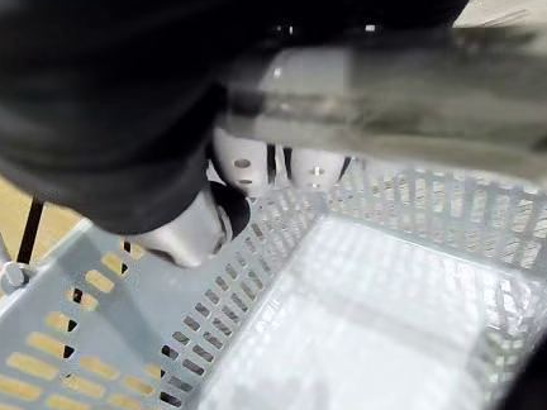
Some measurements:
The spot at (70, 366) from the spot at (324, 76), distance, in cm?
21
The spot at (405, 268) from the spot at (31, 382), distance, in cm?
27
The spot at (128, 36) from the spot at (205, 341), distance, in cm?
28
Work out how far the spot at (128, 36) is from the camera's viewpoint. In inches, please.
2
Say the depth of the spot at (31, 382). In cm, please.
18
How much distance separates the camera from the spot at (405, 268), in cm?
33
